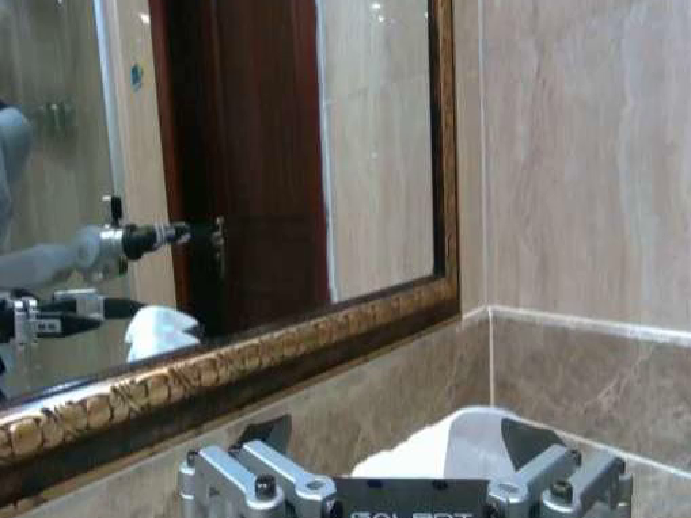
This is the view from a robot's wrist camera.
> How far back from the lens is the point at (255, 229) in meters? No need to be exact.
1.23m.
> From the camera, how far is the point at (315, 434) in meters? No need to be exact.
0.43m.
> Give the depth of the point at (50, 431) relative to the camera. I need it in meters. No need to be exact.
0.28m.
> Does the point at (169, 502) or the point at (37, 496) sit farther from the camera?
The point at (169, 502).
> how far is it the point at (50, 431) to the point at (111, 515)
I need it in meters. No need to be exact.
0.07m.
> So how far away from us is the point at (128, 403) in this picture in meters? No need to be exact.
0.31m.
